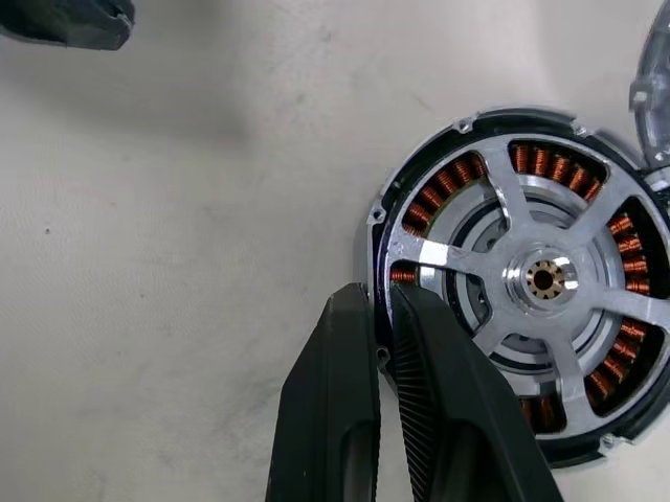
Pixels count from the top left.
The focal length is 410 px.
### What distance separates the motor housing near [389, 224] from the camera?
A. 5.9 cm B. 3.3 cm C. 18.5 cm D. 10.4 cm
D.

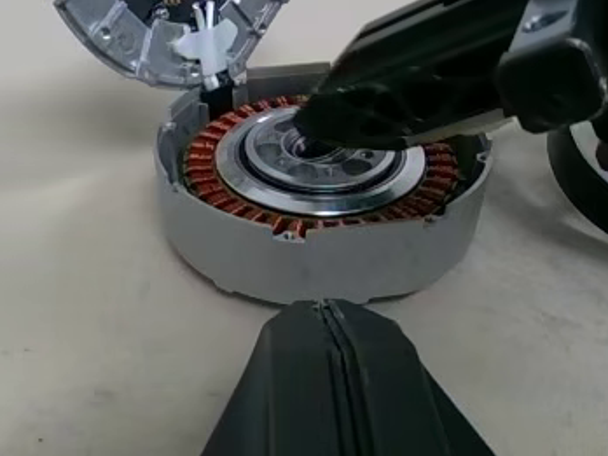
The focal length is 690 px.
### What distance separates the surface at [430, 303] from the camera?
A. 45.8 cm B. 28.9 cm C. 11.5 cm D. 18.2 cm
D.

